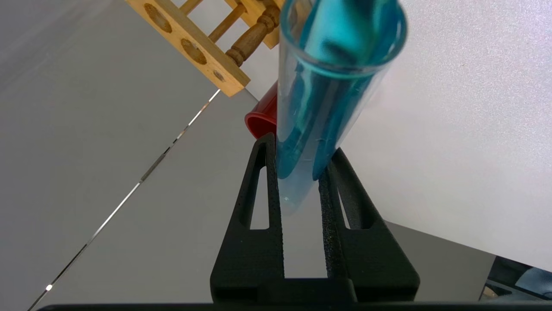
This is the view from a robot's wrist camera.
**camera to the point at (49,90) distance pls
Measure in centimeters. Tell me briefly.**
The point at (49,90) lies at roughly 32.4cm from the camera.

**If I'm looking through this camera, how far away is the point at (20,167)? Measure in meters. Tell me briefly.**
The distance between the lens and the point at (20,167) is 0.316m.

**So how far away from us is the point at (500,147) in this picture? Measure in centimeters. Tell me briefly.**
The point at (500,147) is at a depth of 21.5cm.

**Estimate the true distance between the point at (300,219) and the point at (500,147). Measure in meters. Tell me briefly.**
Taking depth into account, the point at (300,219) and the point at (500,147) are 0.318m apart.

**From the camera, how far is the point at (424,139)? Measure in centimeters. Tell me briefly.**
From the viewpoint of this photo, the point at (424,139) is 26.3cm away.

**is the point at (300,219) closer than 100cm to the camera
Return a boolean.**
True

